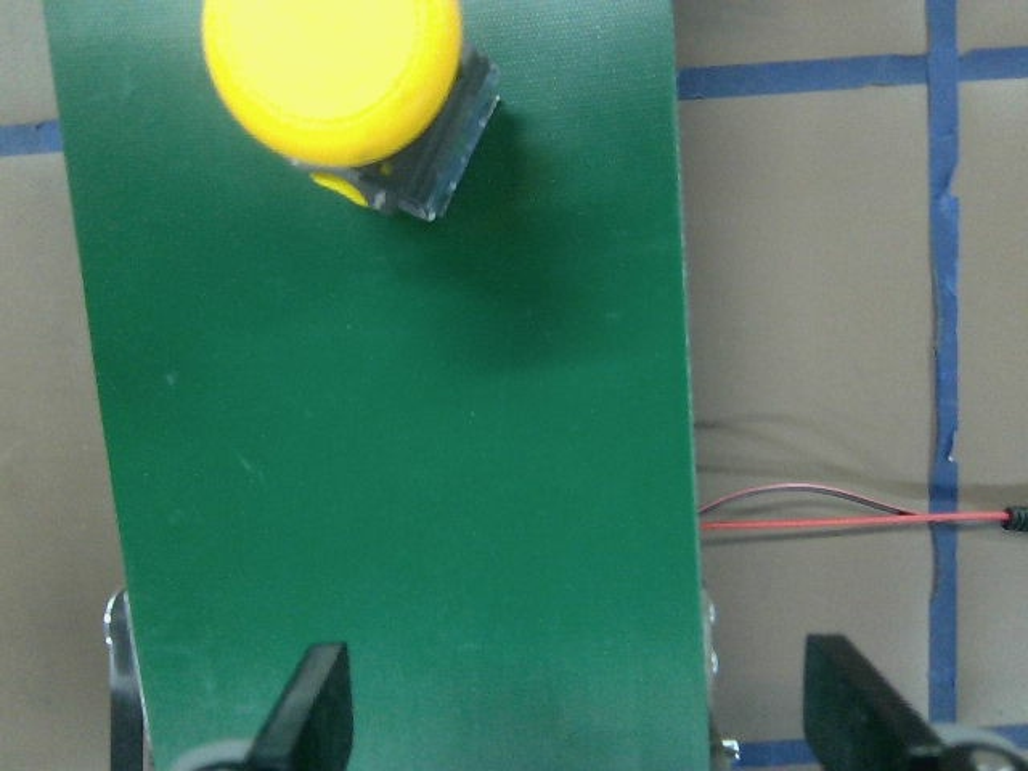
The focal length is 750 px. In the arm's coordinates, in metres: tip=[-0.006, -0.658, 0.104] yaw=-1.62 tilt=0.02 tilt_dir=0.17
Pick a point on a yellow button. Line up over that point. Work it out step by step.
Yellow button: at (333, 81)
Where the gripper would land: (563, 596)
Gap right in the picture ≈ -0.036 m
Gap up in the picture ≈ 0.106 m
Picture right, in the arm's axes = (cos(yaw), sin(yaw)) = (cos(-1.62), sin(-1.62)) = (-0.049, -0.999)
Picture up, in the arm's axes = (-sin(yaw), cos(yaw)) = (0.999, -0.049)
Move = gap right × picture right + gap up × picture up = -0.036 × (-0.049, -0.999) + 0.106 × (0.999, -0.049) = (0.108, 0.031) m
Target = tip + move = (-0.006, -0.658) + (0.108, 0.031) = (0.102, -0.627) m
Distance to move = √(0.108² + 0.031²) = 0.112 m
Lined up before the move (within 0.02 m)? 0.112 ≥ 0.02, so no
